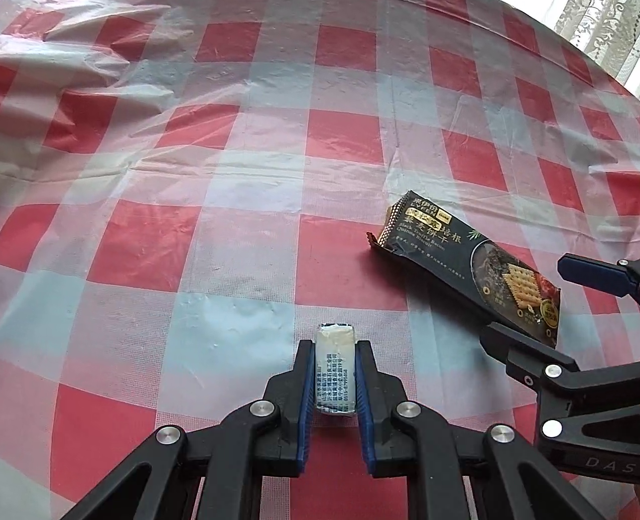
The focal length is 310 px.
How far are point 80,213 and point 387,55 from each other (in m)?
0.285

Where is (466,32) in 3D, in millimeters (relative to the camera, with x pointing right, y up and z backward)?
(161, 259, -251)

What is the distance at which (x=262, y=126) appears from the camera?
0.703 feet

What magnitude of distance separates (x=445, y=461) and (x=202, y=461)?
5.7 cm

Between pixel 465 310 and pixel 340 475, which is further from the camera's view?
pixel 465 310

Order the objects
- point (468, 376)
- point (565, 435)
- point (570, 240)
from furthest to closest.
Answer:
point (570, 240) → point (468, 376) → point (565, 435)

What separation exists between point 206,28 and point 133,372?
11.89 inches

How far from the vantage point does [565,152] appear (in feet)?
0.817

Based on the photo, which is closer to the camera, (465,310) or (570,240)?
(465,310)

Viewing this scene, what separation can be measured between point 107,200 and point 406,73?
26.8 centimetres

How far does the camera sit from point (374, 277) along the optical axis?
157mm

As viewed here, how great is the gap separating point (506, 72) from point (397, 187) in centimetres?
23.5

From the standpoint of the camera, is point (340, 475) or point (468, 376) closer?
point (340, 475)

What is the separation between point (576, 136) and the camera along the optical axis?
0.248 metres

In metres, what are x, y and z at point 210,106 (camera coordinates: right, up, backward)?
(-0.090, 0.124, -0.218)

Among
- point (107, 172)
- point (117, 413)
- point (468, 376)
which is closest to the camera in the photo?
point (117, 413)

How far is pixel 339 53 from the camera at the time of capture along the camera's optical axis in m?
0.240

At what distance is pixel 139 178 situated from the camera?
173 millimetres

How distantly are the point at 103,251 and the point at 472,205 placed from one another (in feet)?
0.790

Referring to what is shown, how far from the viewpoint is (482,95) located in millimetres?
250

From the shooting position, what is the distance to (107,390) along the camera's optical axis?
0.340 feet

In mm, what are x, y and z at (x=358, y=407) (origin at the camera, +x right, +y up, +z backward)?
(13, -50, -96)

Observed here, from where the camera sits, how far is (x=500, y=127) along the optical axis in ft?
0.803
